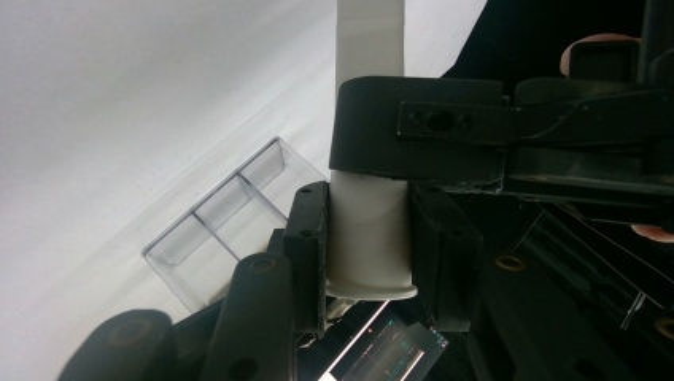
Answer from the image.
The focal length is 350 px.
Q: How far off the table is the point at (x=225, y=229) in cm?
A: It's 2.7 centimeters up.
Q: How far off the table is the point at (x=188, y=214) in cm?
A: It's 0.0 centimeters up.
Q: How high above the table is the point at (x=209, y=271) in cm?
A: Its height is 4.2 centimeters.
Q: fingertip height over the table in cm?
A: I'd estimate 10.3 centimeters.
